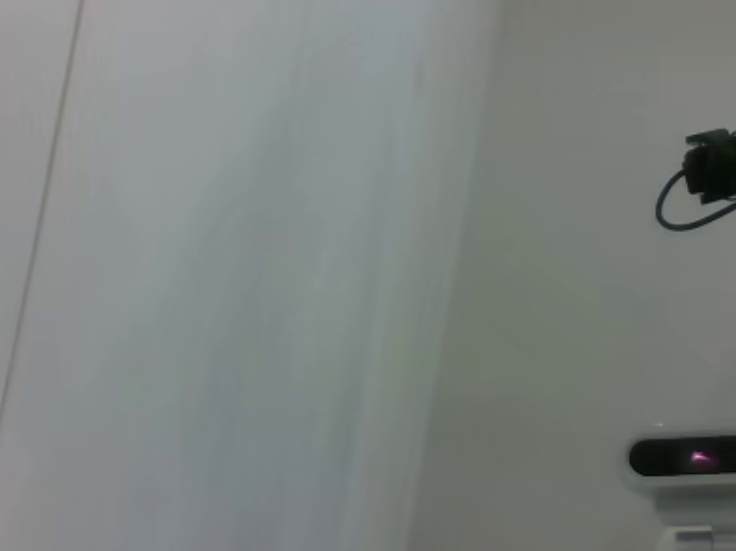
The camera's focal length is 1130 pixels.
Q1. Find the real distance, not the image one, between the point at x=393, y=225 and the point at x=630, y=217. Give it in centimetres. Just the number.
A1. 42.9

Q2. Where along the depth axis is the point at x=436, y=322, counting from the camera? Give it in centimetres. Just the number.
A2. 159.0

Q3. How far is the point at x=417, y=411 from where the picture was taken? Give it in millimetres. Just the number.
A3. 1548

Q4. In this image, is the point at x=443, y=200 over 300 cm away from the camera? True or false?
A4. false

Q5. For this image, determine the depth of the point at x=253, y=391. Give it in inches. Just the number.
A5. 39.8

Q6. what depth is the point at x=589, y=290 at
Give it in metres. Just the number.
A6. 1.607

